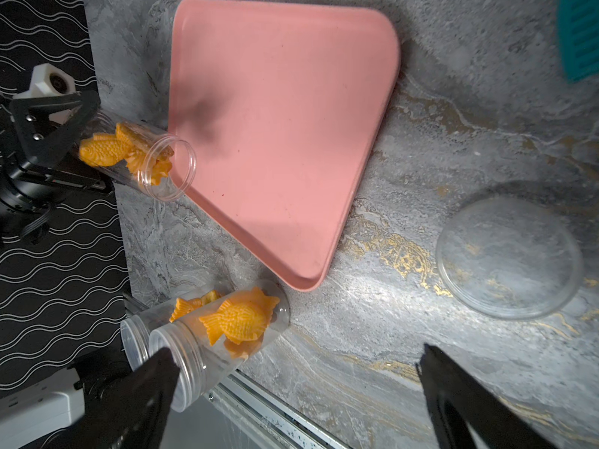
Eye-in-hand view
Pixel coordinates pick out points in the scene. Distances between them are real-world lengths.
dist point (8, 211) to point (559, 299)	20 inches
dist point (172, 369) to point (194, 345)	5 inches
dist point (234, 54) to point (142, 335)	12 inches
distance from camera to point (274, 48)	9 inches
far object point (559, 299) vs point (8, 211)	point (8, 211)
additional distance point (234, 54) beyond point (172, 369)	7 inches
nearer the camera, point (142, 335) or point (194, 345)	point (194, 345)
